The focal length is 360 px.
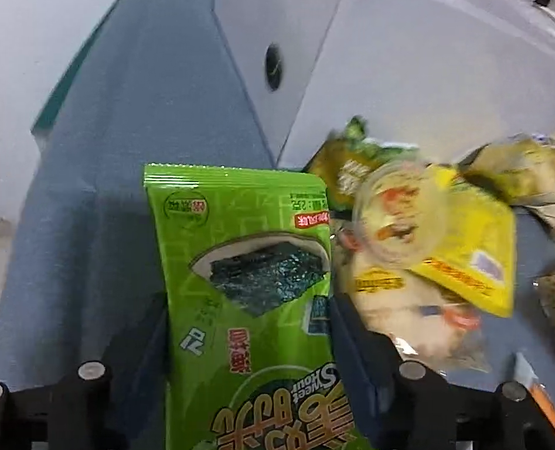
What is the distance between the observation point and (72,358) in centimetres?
11.8

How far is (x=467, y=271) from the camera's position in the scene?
15.6 centimetres

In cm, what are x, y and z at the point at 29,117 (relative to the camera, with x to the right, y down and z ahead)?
(-37.8, -16.2, 44.0)

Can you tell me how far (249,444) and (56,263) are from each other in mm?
110

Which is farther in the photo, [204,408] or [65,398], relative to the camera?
[204,408]

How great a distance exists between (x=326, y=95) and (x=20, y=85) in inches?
18.59

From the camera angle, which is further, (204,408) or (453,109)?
(453,109)

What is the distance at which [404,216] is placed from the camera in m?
0.149

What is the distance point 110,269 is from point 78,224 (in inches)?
1.14

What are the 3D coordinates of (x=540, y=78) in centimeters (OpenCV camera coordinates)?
(18.7, -9.9, 18.8)

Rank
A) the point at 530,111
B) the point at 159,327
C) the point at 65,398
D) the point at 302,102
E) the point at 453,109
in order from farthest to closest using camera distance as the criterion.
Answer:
the point at 530,111
the point at 453,109
the point at 302,102
the point at 159,327
the point at 65,398

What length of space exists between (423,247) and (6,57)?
528mm

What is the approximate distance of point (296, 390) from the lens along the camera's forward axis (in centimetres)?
10.4

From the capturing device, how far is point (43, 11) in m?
0.312

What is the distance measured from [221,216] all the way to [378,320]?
0.077m

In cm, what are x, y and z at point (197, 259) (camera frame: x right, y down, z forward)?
(-2.6, 1.1, 11.4)

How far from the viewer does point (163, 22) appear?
270 mm

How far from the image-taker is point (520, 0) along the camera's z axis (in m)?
0.365

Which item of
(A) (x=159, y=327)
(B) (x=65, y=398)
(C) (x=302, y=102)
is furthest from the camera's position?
(C) (x=302, y=102)

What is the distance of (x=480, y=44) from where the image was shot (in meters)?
0.152

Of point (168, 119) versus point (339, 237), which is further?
point (168, 119)

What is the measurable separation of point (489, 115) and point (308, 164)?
138mm

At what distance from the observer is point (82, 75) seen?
0.696ft
